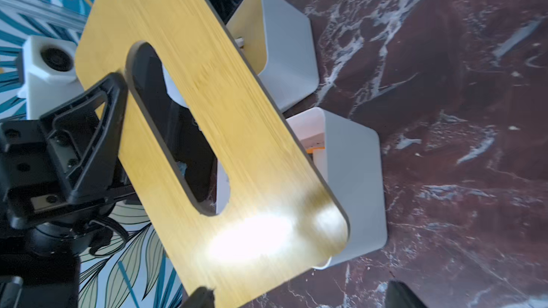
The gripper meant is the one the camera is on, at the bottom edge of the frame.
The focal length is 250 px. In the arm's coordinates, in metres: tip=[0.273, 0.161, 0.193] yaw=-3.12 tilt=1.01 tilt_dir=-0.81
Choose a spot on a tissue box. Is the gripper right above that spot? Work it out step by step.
Tissue box: pixel (350, 171)
Going straight down, the gripper lands at: (455, 249)
Error right in the image ~ -0.059 m
Error up in the image ~ 0.062 m
Image right, in the arm's axes = (cos(yaw), sin(yaw)) = (cos(-3.12), sin(-3.12)) = (-1.000, -0.022)
Image up, in the arm's axes = (-sin(yaw), cos(yaw)) = (0.022, -1.000)
Move = error right * image right + error up * image up = -0.059 * (-1.000, -0.022) + 0.062 * (0.022, -1.000) = (0.060, -0.061) m
Target = tip + move = (0.273, 0.161) + (0.060, -0.061) = (0.333, 0.100) m
Distance to move = sqrt(0.060**2 + (-0.061)**2) = 0.086 m
Lined up (within 0.02 m)? 0.086 >= 0.02, so no
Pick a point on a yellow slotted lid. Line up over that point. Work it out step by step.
Yellow slotted lid: pixel (210, 125)
Going straight down, the gripper lands at: (455, 249)
Error right in the image ~ -0.052 m
Error up in the image ~ 0.071 m
Image right, in the arm's axes = (cos(yaw), sin(yaw)) = (cos(-3.12), sin(-3.12)) = (-1.000, -0.022)
Image up, in the arm's axes = (-sin(yaw), cos(yaw)) = (0.022, -1.000)
Move = error right * image right + error up * image up = -0.052 * (-1.000, -0.022) + 0.071 * (0.022, -1.000) = (0.054, -0.070) m
Target = tip + move = (0.273, 0.161) + (0.054, -0.070) = (0.327, 0.091) m
Distance to move = sqrt(0.054**2 + (-0.070)**2) = 0.088 m
Lined up already (within 0.02 m)? 0.088 >= 0.02, so no
